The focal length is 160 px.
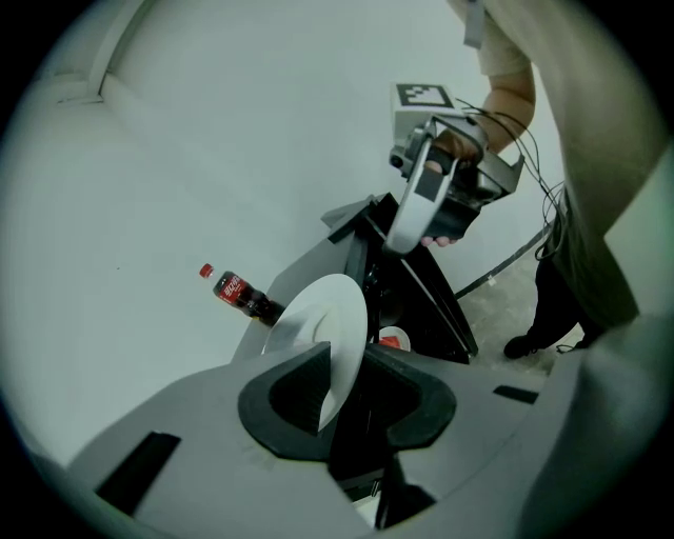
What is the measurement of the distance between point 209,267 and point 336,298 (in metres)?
0.294

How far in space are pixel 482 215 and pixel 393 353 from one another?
90.7 cm

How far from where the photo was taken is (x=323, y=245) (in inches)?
12.21

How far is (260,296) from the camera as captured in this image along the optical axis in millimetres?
317

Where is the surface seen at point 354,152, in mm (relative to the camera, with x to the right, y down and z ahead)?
(49, -408, 479)

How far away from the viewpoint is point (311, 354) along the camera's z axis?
0.267 feet

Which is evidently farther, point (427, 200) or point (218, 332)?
point (218, 332)

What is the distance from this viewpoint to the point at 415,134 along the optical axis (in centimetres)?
11.2

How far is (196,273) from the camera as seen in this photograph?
36.9 centimetres

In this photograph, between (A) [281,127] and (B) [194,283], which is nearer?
(B) [194,283]

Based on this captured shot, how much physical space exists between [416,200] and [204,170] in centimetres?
77.1

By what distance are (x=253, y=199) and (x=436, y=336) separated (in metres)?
0.882

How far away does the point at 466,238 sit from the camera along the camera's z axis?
682mm

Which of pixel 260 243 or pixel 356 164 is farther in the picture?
pixel 260 243

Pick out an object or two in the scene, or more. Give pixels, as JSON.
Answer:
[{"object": "plate", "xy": [317, 317]}]

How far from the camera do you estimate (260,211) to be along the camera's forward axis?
59.2 centimetres

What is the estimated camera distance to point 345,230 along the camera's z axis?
26.1cm

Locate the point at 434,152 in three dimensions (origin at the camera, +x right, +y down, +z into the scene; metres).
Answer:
(0.080, -0.100, 0.106)
